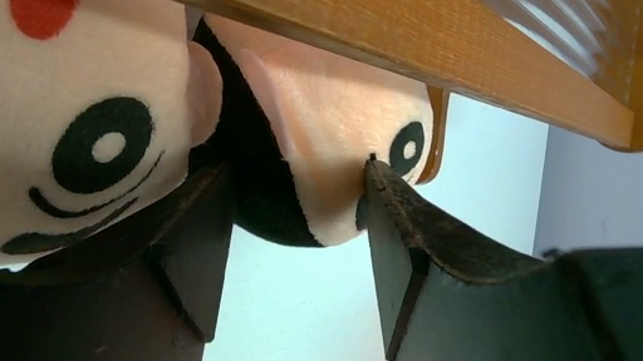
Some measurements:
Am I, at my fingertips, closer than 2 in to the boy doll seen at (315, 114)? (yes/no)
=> Yes
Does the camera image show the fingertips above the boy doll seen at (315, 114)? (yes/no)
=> No
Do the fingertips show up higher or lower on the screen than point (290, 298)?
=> Higher
